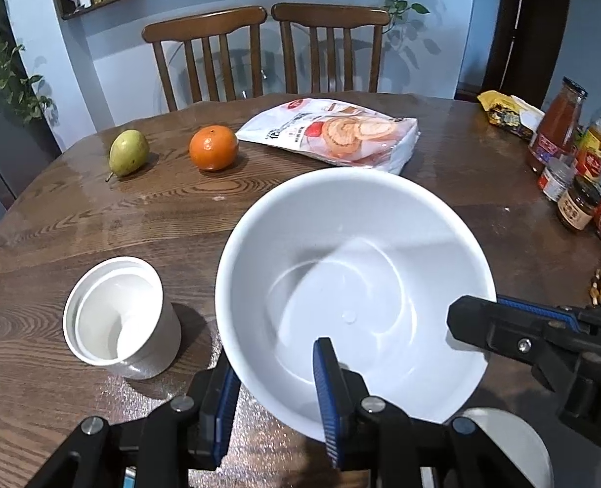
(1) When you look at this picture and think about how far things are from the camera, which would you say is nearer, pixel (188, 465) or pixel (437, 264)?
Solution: pixel (188, 465)
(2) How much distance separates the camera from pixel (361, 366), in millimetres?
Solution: about 138 millimeters
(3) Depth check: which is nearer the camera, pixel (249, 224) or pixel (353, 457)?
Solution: pixel (353, 457)
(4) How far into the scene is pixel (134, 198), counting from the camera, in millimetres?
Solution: about 338 millimeters
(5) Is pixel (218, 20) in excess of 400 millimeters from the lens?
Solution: yes
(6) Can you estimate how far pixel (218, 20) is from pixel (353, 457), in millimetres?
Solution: about 1162 millimeters
